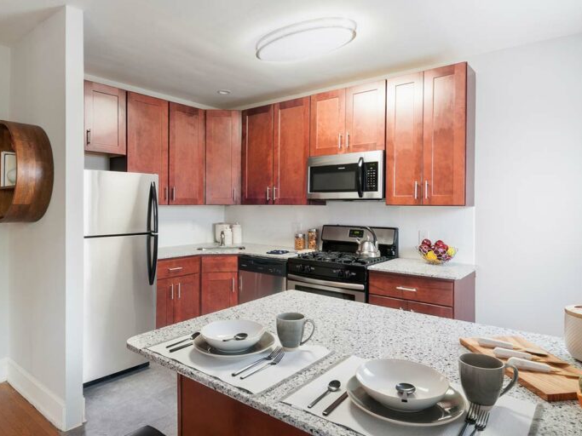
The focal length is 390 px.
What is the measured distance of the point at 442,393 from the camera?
0.82m

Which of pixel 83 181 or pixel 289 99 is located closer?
pixel 83 181

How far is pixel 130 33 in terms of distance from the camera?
2653mm

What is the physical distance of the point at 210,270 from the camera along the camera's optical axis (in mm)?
3774

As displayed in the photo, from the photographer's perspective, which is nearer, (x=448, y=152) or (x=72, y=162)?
(x=72, y=162)

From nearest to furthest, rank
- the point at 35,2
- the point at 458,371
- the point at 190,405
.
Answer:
the point at 458,371, the point at 190,405, the point at 35,2

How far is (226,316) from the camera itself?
5.18 ft

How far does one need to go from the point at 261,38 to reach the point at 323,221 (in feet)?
6.07

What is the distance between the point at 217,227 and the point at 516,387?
385 cm

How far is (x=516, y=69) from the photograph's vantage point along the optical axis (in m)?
2.84

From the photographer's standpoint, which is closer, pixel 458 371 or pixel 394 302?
pixel 458 371

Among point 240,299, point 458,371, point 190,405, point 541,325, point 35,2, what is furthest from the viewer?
point 240,299

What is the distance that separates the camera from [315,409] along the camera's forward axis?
34.0 inches

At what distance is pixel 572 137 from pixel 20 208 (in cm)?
365

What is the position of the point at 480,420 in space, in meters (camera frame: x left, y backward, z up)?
(-0.39, -0.80, -0.42)

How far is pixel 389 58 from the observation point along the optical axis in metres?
3.07

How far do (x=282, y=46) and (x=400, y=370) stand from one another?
2.15 meters

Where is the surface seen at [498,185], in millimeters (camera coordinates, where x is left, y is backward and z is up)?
(-1573, -2937, 250)

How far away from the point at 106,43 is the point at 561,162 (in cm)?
331

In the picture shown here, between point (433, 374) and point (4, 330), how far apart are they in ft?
10.8

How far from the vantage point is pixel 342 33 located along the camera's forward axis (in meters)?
2.33

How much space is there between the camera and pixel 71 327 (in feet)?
7.69

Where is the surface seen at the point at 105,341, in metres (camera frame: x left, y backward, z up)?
(1.37, -2.88, -0.91)
